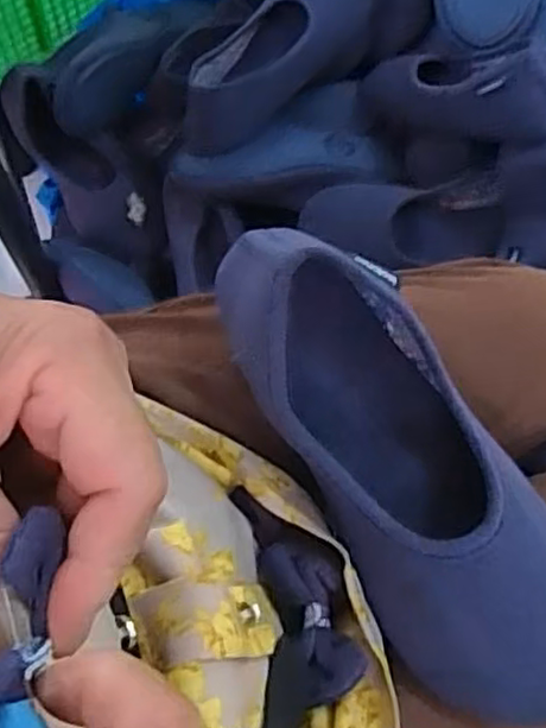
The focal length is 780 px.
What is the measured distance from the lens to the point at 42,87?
81.5cm

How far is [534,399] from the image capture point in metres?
0.436

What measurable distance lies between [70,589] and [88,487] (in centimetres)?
2.5

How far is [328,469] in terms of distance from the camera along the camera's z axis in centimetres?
35.7

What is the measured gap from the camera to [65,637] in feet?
0.637

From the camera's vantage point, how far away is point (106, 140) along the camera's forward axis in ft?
2.960

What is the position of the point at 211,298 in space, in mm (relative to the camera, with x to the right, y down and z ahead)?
(-37, -40, 457)

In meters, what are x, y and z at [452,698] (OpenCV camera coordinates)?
(0.077, 0.143, 0.352)

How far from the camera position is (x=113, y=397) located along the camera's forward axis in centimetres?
20.1

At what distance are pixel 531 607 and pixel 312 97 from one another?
2.112ft

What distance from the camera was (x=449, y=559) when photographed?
1.118 ft

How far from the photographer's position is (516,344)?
1.432 ft

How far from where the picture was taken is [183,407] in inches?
15.50

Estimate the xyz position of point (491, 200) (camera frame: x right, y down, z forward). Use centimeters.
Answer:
(21.5, -16.3, 76.5)
